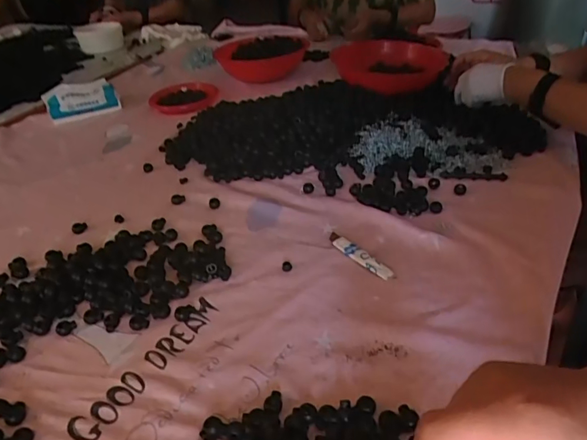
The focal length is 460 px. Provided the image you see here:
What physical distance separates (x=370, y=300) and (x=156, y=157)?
0.508 meters

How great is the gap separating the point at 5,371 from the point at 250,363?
10.48 inches

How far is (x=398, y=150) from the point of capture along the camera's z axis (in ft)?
2.487

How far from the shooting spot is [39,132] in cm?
99.7

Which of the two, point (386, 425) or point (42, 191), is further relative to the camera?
point (42, 191)

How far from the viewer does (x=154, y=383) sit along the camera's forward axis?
18.71 inches

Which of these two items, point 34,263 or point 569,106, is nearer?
point 34,263

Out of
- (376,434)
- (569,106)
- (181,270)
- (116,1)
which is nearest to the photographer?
(376,434)

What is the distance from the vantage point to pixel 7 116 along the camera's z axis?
3.526 ft

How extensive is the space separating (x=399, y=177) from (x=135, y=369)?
18.37 inches

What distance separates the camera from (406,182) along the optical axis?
71.2cm

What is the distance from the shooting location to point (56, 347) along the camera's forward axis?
0.523 m

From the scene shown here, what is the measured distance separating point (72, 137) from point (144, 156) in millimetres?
210

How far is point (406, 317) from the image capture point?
1.695 ft

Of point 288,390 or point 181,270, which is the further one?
point 181,270

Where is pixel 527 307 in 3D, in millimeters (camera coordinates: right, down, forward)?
(256, 96, 508)

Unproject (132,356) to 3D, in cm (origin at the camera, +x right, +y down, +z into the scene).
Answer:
(-17.6, 14.9, 50.7)

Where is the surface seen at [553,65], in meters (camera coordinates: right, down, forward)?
(0.513, -0.305, 0.917)

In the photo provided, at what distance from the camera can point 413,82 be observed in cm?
87.8

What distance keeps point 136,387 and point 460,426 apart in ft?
1.158

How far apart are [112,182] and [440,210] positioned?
1.758 feet

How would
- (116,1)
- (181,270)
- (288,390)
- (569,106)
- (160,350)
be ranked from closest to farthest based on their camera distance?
1. (288,390)
2. (160,350)
3. (181,270)
4. (569,106)
5. (116,1)

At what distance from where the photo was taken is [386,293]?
1.797 feet
